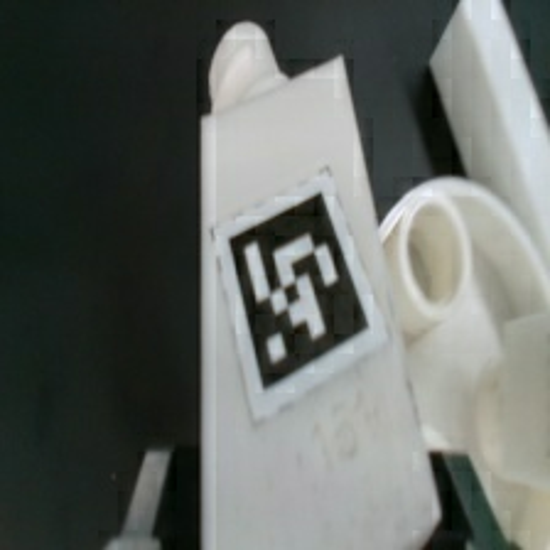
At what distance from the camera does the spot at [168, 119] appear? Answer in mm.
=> 187
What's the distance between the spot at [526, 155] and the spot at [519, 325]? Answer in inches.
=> 1.9
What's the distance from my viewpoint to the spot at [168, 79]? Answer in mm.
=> 191
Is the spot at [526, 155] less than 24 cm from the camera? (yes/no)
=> yes
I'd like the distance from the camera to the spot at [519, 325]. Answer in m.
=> 0.160
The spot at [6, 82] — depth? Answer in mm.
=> 178
